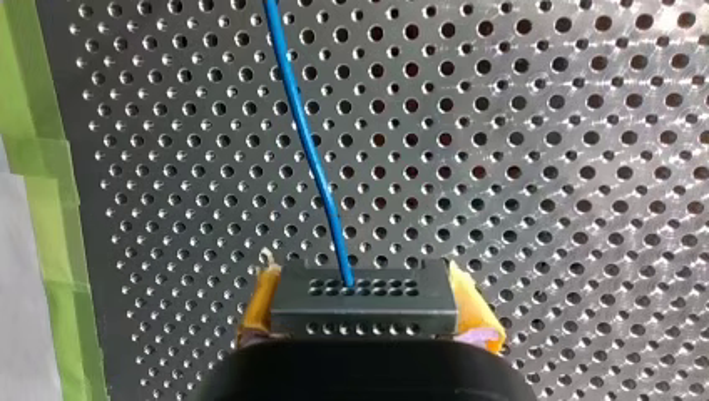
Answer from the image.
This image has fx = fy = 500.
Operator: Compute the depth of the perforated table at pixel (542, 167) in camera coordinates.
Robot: roughly 29.4 centimetres
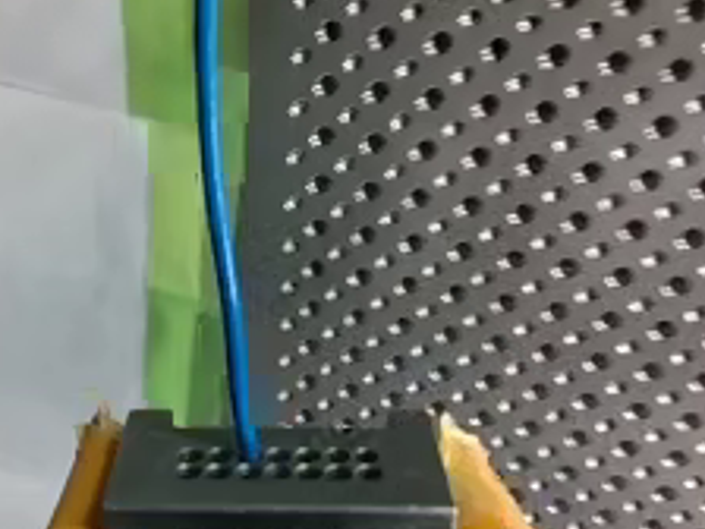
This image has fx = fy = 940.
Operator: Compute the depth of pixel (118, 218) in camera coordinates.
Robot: roughly 41.6 centimetres
